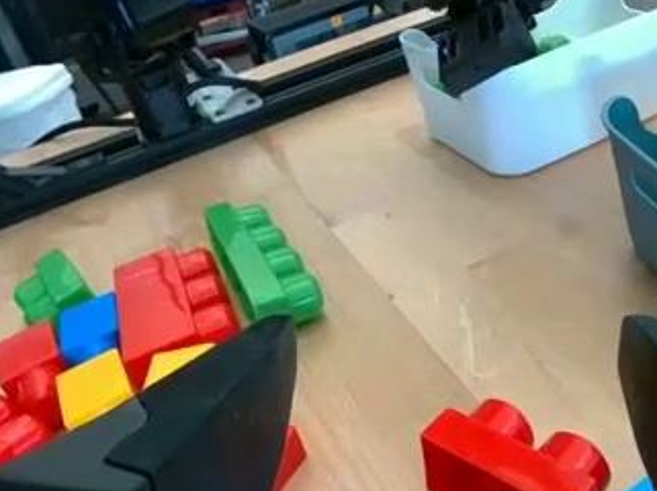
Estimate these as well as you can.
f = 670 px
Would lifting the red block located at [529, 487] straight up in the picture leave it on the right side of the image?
yes
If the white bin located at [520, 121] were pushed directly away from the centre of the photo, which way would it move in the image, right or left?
right
